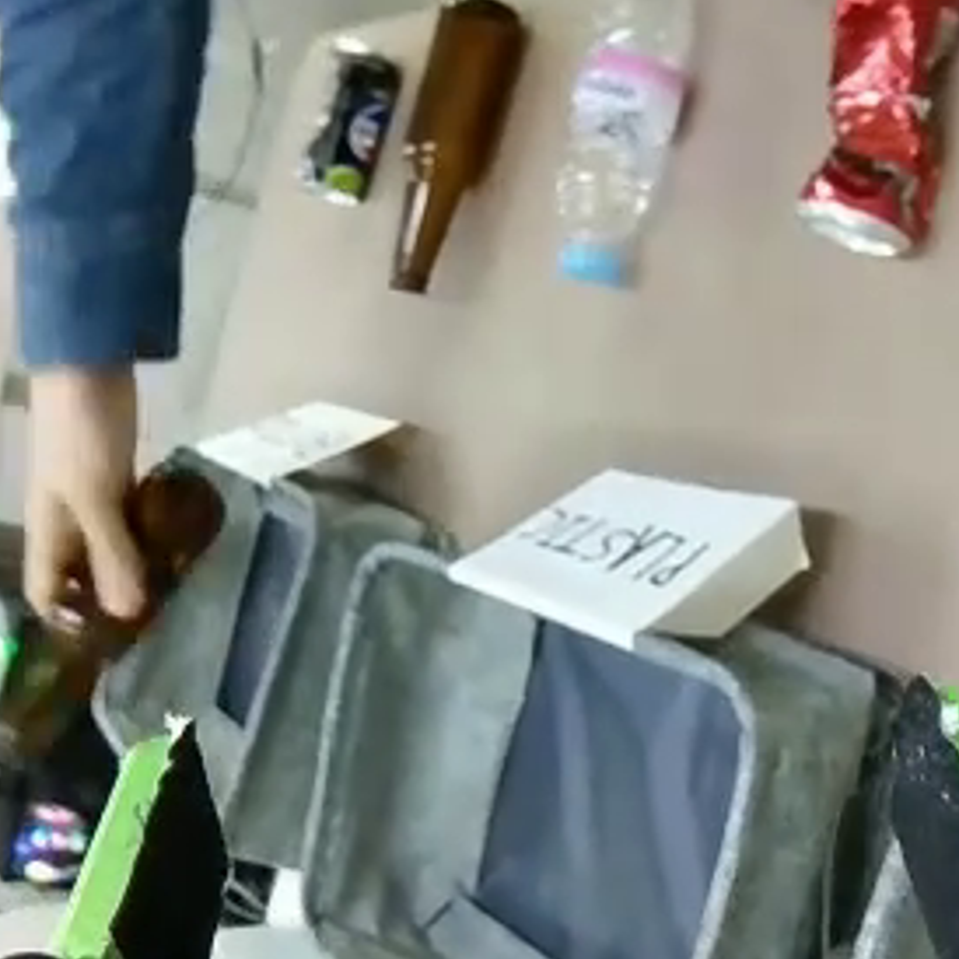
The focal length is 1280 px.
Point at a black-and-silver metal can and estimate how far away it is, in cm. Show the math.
Pixel: (355, 124)
Endpoints: (329, 200), (373, 53)
Size in the image = √((373 - 329)² + (200 - 53)²) = 153 px
Real size ≈ 11.6 cm
Depth = focal length × real size / size in the image = 1280 × 11.6 / 153 = 97.0 cm
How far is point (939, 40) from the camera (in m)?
0.507
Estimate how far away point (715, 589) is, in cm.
48.7
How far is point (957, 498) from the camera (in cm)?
48.2
